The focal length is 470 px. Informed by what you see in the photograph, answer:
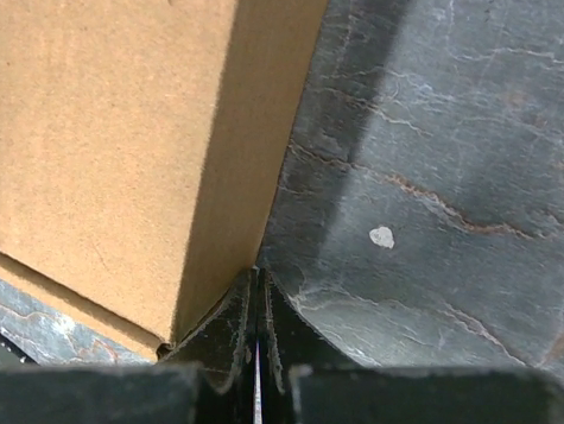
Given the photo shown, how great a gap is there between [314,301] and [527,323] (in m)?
0.060

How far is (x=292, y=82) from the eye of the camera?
116 mm

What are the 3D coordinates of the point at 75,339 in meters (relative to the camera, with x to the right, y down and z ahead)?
(-0.091, 0.056, 0.199)

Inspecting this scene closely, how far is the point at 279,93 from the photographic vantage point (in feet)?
0.364

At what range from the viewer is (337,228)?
0.137 metres

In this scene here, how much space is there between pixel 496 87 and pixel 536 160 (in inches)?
0.78

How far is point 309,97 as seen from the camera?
5.09 inches

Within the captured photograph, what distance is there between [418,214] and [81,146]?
0.086m

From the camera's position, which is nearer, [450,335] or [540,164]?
[540,164]

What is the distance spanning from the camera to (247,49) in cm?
8.7

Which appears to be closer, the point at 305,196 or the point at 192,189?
the point at 192,189

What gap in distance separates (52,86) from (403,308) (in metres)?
0.108

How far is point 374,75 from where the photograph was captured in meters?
0.121

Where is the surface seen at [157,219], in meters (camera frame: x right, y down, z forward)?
(-0.026, 0.001, 0.096)

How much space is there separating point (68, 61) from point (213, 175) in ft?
0.122

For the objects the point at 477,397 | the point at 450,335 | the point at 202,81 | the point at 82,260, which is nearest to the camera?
the point at 477,397

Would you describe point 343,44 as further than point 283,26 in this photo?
Yes

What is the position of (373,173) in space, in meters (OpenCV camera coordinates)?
(0.025, -0.010, 0.129)

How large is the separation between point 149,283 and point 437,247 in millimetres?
77

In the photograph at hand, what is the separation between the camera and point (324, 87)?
0.127 m

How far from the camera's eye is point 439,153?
121 millimetres

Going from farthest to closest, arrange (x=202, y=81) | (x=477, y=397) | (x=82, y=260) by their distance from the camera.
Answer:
(x=82, y=260)
(x=202, y=81)
(x=477, y=397)

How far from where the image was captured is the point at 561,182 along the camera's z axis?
0.112 meters
